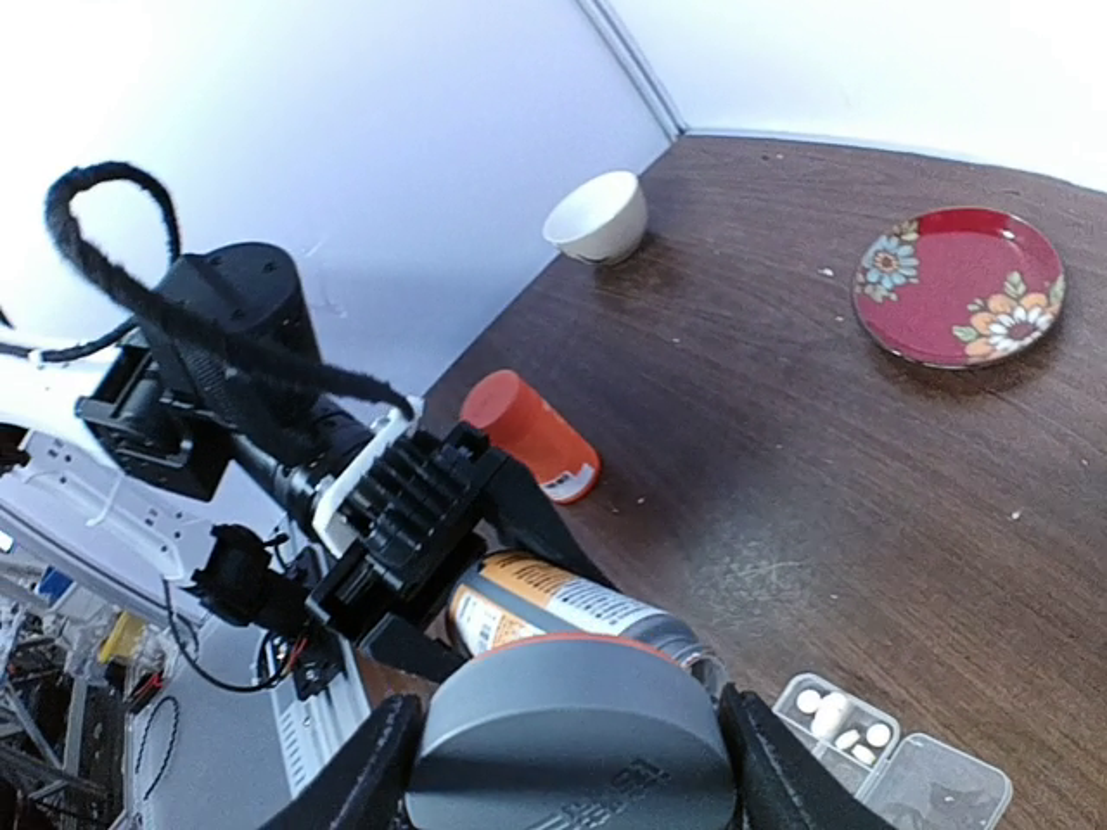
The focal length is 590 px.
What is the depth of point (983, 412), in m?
0.292
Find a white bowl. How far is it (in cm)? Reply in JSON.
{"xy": [594, 232], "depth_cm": 56.3}
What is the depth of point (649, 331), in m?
0.523
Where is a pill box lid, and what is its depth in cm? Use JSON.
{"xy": [931, 785], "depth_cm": 19.9}
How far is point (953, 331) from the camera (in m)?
0.325
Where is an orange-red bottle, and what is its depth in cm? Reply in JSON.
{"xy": [505, 407], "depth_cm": 39.0}
